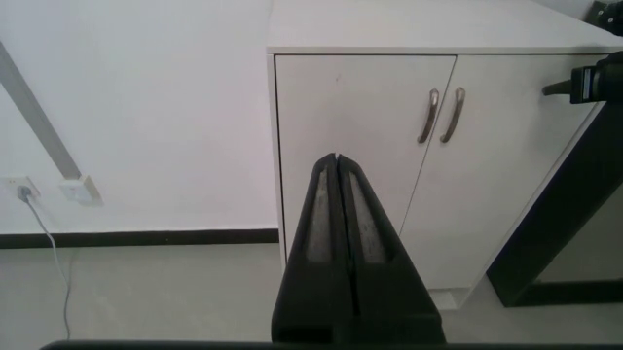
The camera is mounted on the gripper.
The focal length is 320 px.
sensor-to-cabinet at pixel [360, 146] distance (centimeters): 45.8
the spot at [226, 104] range from camera (centimeters): 68.1
the spot at [244, 266] observed depth (centimeters): 92.8
further back: the spot at [536, 303] or the spot at [421, 141]: spot at [536, 303]
nearest pick (the spot at [137, 242], the spot at [468, 277]): spot at [468, 277]
range to the spot at [574, 94] (centimeters): 34.8
the cabinet at pixel [360, 146]–the spot at [226, 104] distance (centimeters): 35.4
